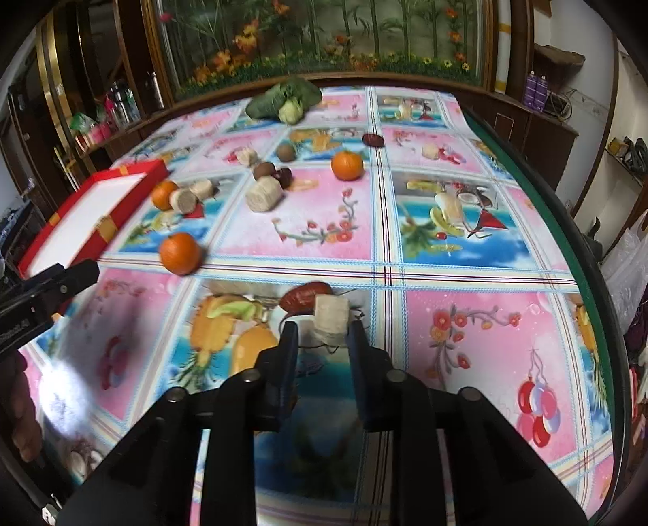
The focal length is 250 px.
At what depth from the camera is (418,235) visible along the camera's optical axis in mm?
181

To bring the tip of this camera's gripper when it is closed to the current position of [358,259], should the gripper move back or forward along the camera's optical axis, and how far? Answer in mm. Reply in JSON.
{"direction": "forward", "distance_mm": 41}

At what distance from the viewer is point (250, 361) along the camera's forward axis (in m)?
0.130

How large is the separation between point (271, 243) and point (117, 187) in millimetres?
363

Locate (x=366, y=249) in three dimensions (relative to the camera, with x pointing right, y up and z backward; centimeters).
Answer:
(3.3, 1.2, -17.6)

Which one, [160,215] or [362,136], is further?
[362,136]

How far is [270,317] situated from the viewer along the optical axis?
14.8 cm

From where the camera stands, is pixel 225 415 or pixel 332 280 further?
pixel 332 280

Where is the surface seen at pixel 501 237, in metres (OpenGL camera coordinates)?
(0.154, 0.025, -0.173)

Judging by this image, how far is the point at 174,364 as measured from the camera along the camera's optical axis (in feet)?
0.423

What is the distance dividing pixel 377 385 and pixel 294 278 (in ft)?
0.338

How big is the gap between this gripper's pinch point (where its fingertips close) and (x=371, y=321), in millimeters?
30

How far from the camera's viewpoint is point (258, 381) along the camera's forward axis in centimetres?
7.3

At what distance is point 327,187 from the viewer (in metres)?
0.230

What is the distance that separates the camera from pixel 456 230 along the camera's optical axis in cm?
18.1

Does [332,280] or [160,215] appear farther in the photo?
[160,215]

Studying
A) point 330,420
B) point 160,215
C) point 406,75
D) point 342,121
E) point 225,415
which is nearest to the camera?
point 225,415

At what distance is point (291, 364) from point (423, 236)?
140mm

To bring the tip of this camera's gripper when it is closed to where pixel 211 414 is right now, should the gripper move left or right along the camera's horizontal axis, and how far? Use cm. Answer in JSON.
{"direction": "left", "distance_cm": 3.6}

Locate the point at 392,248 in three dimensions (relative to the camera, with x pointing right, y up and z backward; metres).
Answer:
(0.051, 0.013, -0.174)

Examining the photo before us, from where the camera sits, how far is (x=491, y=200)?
0.206 m

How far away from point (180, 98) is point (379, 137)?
4.793 feet

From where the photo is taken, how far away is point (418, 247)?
0.173m

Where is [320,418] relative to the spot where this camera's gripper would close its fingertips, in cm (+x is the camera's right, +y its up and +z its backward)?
(-0.1, -3.8, 2.3)

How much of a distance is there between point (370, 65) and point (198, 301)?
1281 mm

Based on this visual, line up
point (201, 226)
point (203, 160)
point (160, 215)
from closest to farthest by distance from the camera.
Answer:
point (201, 226) < point (160, 215) < point (203, 160)

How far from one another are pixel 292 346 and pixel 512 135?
1421 mm
